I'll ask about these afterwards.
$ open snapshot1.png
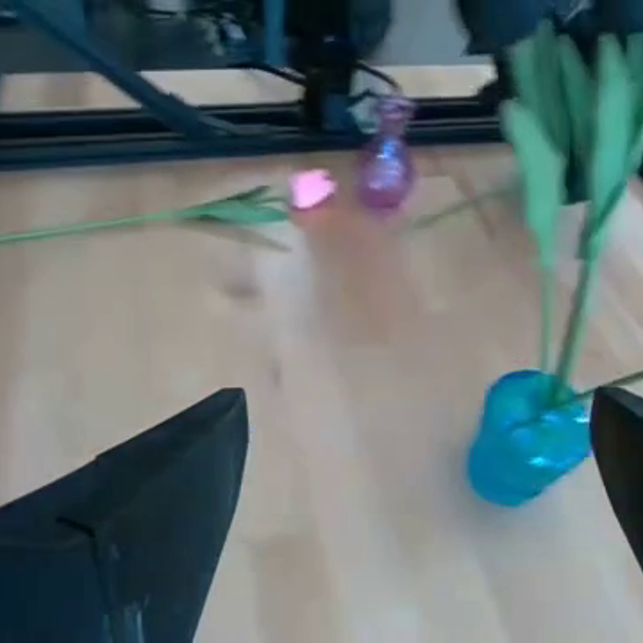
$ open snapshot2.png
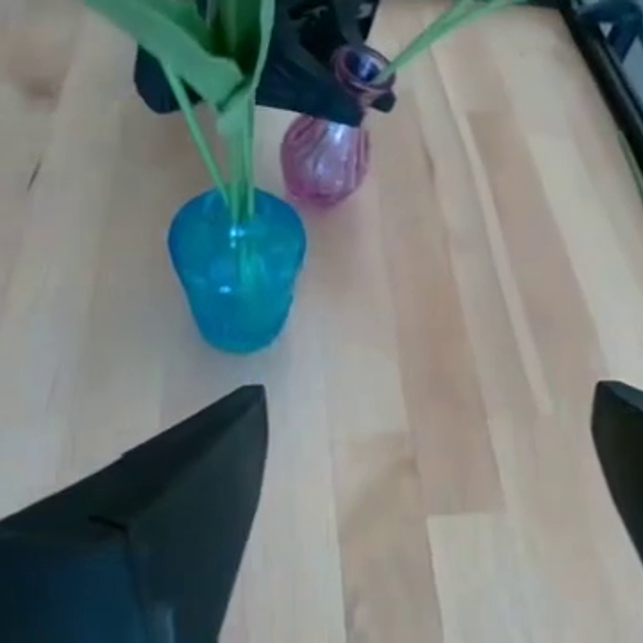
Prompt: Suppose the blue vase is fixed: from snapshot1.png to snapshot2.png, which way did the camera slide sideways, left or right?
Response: right

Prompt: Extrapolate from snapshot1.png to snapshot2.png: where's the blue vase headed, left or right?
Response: left

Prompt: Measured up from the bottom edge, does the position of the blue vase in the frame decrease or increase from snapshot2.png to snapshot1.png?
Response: decrease

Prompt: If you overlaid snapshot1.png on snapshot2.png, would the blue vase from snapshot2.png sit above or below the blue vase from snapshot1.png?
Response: above

